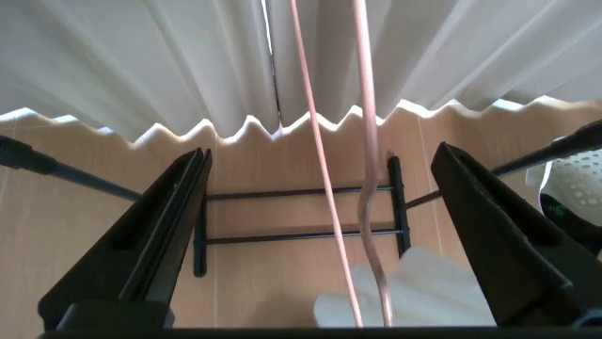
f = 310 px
**Is it the spot at (499, 147) or the spot at (475, 83) that's farther from the camera?**
spot at (499, 147)

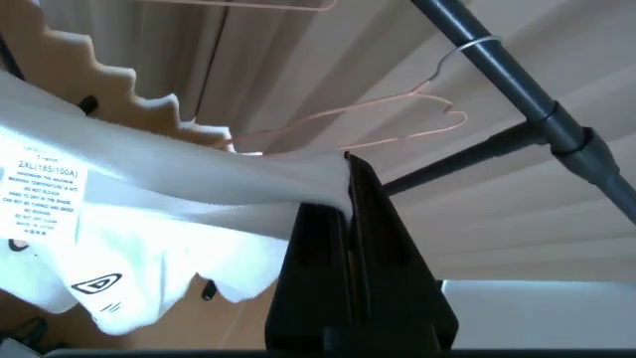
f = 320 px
**Is it the spot at (484, 222) or the spot at (120, 70) that's farther from the camera?**
spot at (120, 70)

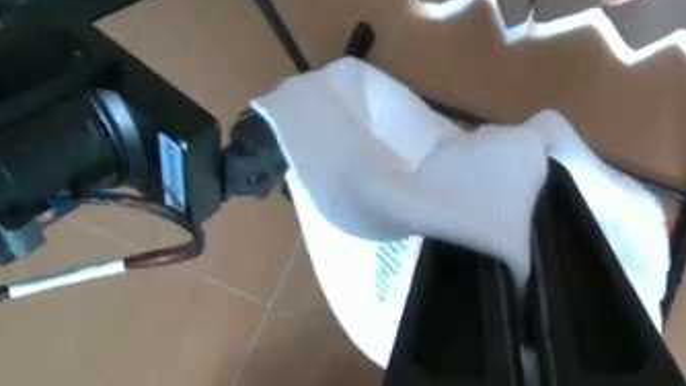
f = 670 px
**Is it the spot at (305, 313) or the spot at (196, 40) that's farther from the camera?**
spot at (196, 40)

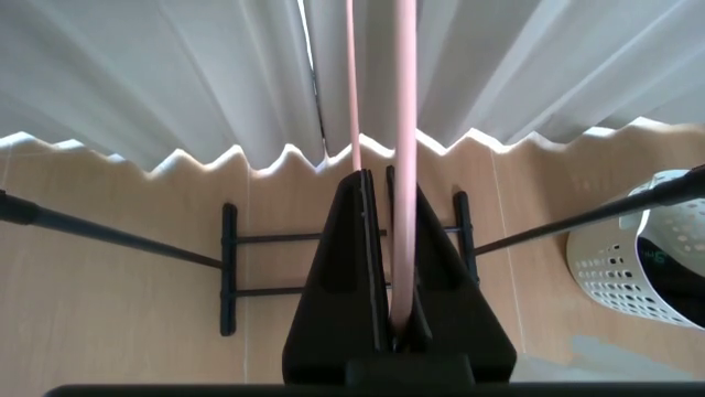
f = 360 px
**Is it the spot at (294, 129) or the spot at (606, 174) that's farther from the camera?**
spot at (606, 174)

